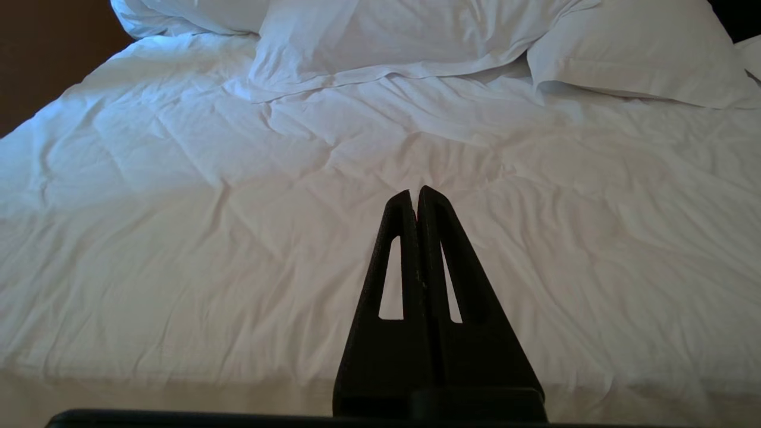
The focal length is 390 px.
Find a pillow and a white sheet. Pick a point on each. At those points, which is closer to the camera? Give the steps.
Pillow: at (643, 48), depth ≈ 73.7 cm
White sheet: at (194, 198), depth ≈ 59.1 cm
Comparison: 59.1 < 73.7
Closer: white sheet
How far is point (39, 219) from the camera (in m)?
0.561
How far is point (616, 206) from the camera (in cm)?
55.9
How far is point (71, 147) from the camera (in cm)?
69.9
